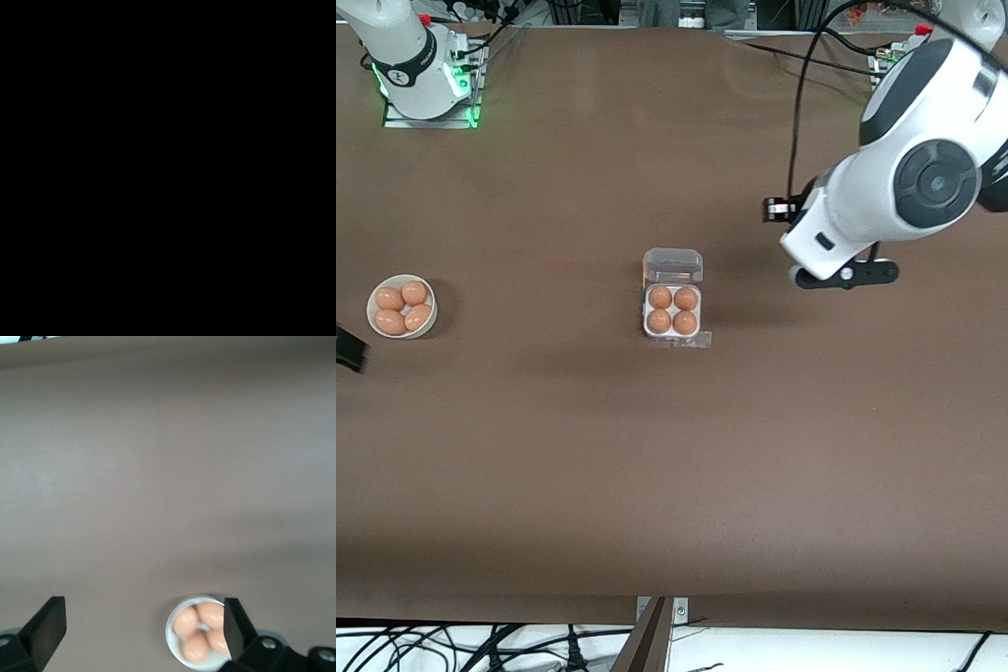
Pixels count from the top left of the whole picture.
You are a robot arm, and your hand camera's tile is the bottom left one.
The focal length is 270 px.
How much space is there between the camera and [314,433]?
456 mm

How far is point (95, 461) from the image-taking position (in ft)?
1.520

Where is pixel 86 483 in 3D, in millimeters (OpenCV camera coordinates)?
(-141, -34, 466)

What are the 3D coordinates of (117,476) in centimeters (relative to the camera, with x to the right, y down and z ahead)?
(-8.6, -4.7, 46.4)

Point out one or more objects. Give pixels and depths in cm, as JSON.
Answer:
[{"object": "round white bowl", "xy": [172, 644], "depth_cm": 44.3}]

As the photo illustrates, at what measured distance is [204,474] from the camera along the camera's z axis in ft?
1.516

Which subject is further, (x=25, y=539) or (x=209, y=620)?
(x=25, y=539)

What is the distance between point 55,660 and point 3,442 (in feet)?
1.318

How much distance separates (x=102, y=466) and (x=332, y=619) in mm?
482

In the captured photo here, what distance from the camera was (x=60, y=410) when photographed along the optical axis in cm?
45.9

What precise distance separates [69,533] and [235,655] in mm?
406

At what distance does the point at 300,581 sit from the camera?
47.0 cm

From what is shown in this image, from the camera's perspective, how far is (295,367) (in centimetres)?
45.0

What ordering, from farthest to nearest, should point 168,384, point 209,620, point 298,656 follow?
point 168,384 > point 209,620 > point 298,656

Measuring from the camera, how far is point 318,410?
0.453m

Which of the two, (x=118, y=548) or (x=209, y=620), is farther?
(x=118, y=548)

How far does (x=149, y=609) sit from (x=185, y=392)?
0.379m

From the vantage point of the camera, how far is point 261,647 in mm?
102
